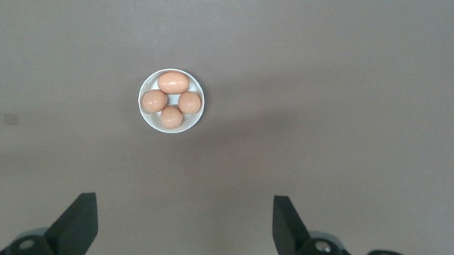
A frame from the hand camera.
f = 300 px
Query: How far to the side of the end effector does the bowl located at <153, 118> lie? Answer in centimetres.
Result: left: 8.6cm
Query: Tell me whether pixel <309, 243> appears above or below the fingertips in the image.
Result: below
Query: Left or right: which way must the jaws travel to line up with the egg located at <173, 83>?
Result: left
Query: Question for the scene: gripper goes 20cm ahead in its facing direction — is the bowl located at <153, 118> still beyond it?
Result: yep
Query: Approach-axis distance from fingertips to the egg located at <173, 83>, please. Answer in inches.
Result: approx. 15.2in
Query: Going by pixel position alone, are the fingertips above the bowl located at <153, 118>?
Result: nope
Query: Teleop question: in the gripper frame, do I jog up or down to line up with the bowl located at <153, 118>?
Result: down
